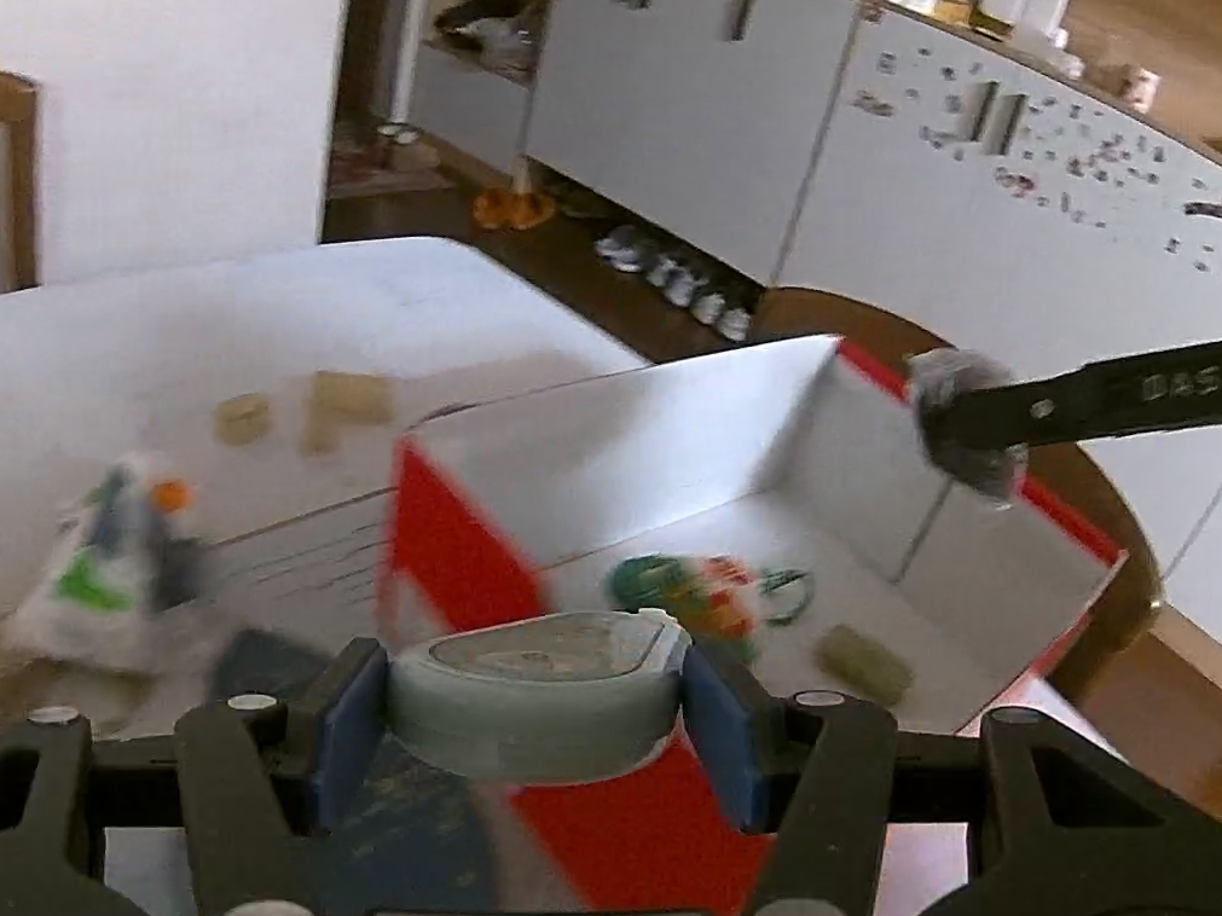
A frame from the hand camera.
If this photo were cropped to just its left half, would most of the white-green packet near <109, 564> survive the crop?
yes
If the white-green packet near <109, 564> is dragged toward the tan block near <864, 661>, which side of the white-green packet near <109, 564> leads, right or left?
right
